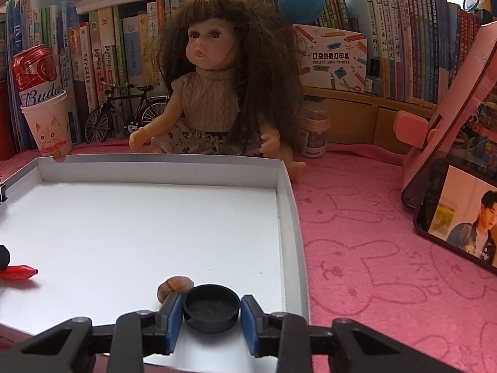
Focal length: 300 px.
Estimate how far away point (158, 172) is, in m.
0.312
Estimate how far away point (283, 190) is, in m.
0.257
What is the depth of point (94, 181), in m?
0.327
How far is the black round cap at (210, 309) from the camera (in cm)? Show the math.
Physical size ≈ 2.8 cm
Edges: (209, 334), (212, 284)
Size in the image = √((212 - 209)² + (334 - 284)²) = 50 px
Depth = focal length × physical size / size in the image = 300 × 2.8 / 50 = 16.8 cm
